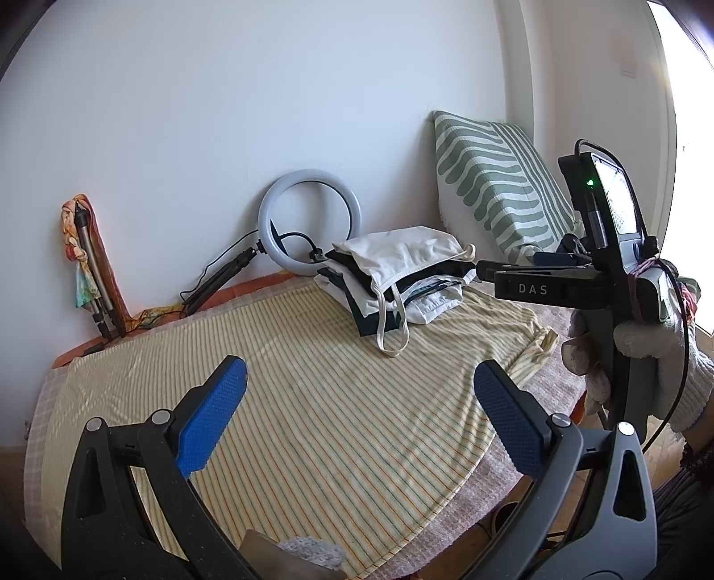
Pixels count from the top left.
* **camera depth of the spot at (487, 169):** 67.9 cm
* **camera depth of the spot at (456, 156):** 71.1 cm
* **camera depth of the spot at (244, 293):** 58.5 cm
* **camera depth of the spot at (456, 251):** 51.2 cm
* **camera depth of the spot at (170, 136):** 41.2 cm
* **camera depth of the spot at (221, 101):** 43.9 cm
